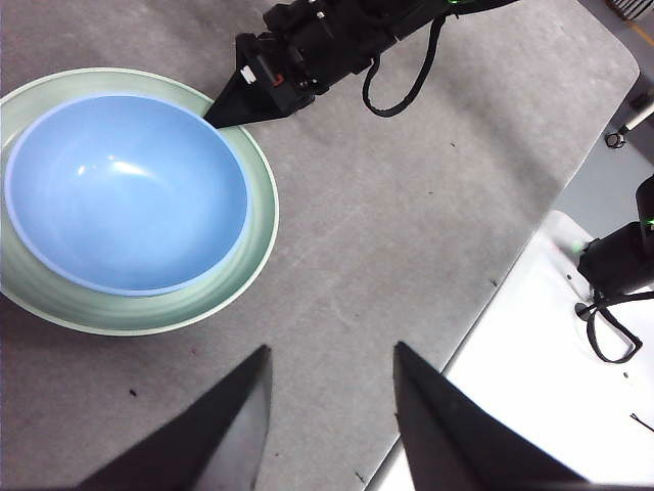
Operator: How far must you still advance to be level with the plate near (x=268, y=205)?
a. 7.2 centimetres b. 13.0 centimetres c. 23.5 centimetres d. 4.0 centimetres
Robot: c. 23.5 centimetres
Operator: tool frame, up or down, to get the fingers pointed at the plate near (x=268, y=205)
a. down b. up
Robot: a. down
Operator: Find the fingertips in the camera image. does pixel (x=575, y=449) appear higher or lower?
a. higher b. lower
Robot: b. lower
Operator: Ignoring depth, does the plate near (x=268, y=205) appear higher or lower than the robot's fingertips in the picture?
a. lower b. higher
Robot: b. higher
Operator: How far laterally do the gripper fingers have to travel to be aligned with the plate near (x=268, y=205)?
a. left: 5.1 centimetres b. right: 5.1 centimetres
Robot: a. left: 5.1 centimetres
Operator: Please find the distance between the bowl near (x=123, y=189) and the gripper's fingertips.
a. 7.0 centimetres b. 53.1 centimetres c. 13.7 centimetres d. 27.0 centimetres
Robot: d. 27.0 centimetres
